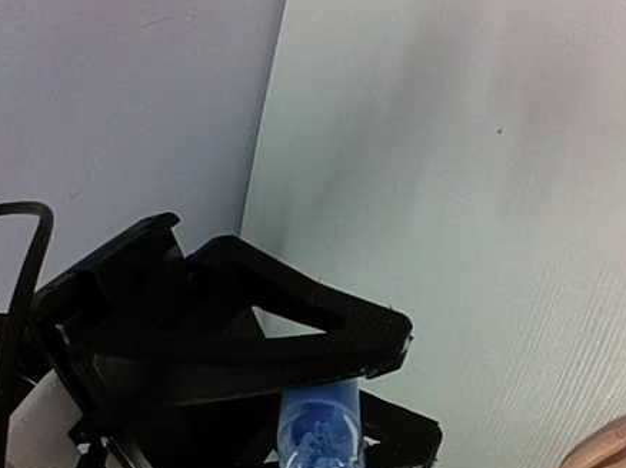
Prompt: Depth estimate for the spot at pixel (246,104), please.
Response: 618 millimeters.

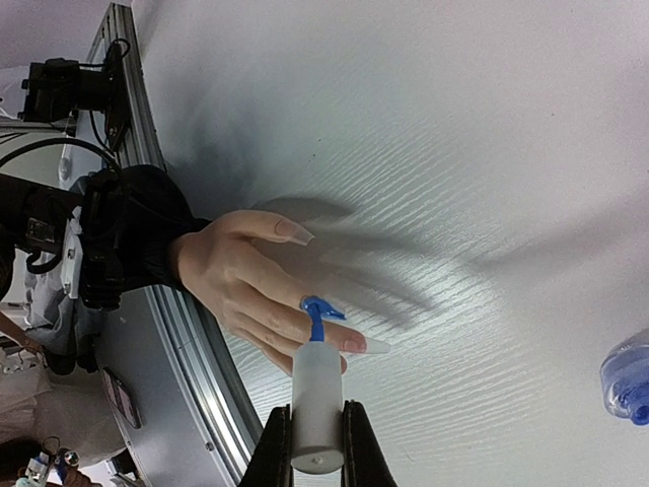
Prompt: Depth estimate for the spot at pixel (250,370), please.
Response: 302 millimeters.

